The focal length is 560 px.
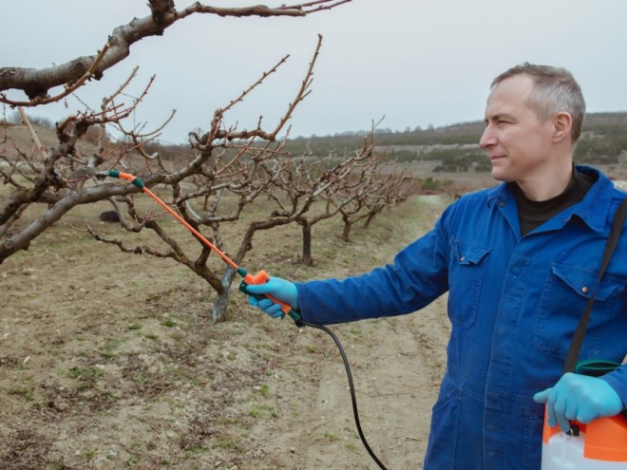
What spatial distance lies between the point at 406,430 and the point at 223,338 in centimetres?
229

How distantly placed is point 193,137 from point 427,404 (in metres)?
3.56

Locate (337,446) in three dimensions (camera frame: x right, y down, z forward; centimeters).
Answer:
(18, 163, 434)

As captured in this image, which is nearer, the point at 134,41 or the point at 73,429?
the point at 134,41

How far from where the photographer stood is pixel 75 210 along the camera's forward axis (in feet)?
44.6

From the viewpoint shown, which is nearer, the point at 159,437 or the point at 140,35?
the point at 140,35

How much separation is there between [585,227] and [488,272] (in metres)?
0.32

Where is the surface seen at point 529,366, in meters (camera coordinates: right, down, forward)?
(0.65, 0.40, 1.72)

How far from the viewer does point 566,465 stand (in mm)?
1517

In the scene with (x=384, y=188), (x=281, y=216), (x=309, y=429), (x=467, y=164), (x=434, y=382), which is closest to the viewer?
(x=309, y=429)

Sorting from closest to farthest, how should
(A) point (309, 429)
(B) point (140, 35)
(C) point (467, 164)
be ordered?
(B) point (140, 35) → (A) point (309, 429) → (C) point (467, 164)

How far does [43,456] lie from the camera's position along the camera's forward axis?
355cm

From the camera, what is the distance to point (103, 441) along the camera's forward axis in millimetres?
3861

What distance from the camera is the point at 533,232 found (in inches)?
70.1

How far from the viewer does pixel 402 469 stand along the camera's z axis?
4.16 metres

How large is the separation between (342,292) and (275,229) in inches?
456

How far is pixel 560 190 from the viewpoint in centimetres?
187

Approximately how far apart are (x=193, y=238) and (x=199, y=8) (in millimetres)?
9911

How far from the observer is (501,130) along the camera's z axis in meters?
1.84

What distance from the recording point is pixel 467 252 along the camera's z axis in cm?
194

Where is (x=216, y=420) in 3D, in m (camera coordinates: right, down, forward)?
(-0.79, 1.50, 4.54)

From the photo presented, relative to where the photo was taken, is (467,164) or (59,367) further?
(467,164)

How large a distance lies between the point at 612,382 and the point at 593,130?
250 ft
